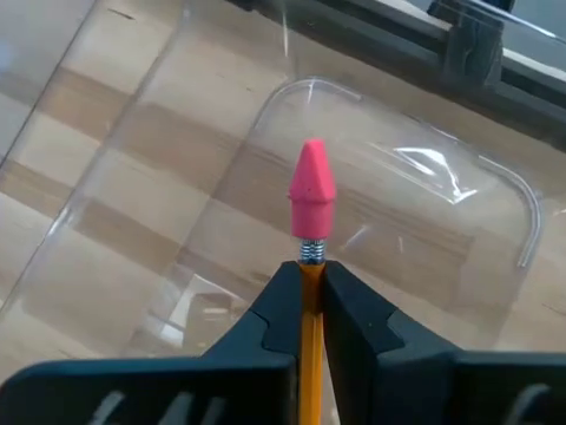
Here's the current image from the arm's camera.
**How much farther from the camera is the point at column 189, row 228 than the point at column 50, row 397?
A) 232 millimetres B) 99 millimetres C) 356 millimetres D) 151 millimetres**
D

